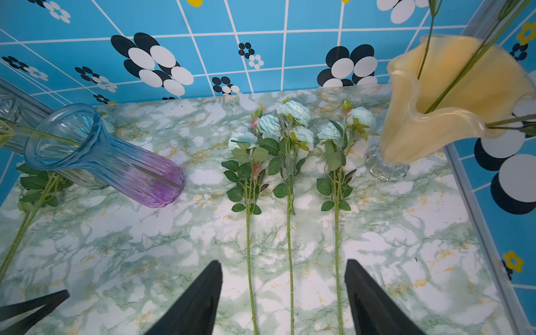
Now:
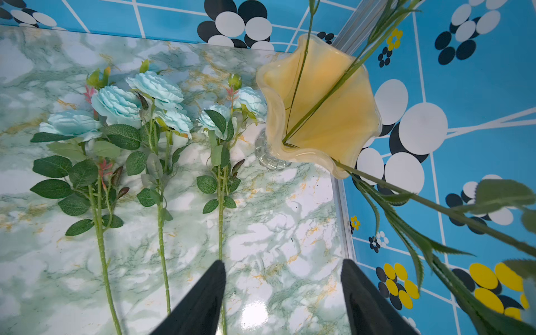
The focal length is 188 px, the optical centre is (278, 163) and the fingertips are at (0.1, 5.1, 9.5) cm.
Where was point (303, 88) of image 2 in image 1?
[424, 82]
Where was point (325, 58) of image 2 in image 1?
[449, 46]
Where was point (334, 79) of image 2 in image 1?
[461, 64]
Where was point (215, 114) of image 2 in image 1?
[336, 122]
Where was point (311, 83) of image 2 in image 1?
[434, 76]
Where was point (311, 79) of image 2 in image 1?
[433, 74]
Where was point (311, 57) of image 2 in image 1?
[433, 52]
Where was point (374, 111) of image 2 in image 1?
[524, 77]
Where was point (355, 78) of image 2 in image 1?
[489, 56]
